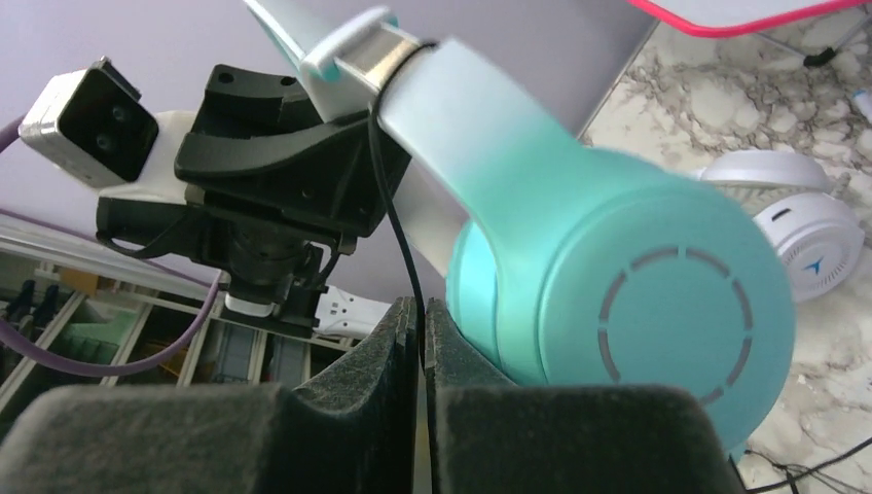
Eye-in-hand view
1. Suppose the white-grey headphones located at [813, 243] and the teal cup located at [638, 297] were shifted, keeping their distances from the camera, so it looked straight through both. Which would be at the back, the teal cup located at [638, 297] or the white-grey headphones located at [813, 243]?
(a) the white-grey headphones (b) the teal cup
a
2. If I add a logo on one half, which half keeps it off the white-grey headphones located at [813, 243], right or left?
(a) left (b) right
a
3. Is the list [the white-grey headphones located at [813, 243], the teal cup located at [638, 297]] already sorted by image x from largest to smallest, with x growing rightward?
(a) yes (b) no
a
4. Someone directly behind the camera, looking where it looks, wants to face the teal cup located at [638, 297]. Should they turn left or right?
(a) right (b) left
a
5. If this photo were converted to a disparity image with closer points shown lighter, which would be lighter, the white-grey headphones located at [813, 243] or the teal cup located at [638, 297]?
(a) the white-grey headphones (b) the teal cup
b
